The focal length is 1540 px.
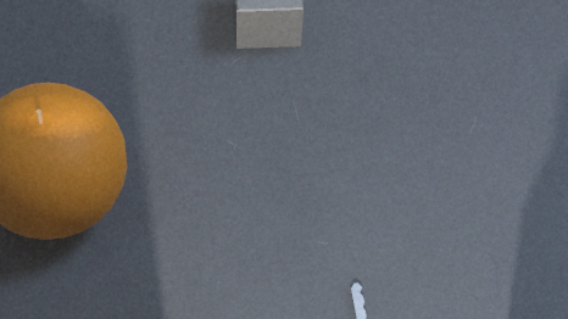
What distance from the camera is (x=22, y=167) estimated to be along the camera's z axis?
77.0 centimetres

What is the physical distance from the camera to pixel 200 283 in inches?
32.25

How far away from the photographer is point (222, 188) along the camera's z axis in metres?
0.850

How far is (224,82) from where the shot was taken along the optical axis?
2.907 ft

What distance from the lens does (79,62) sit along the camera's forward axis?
0.890 m

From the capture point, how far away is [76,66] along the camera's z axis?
888 mm

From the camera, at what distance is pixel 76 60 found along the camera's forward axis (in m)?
0.891
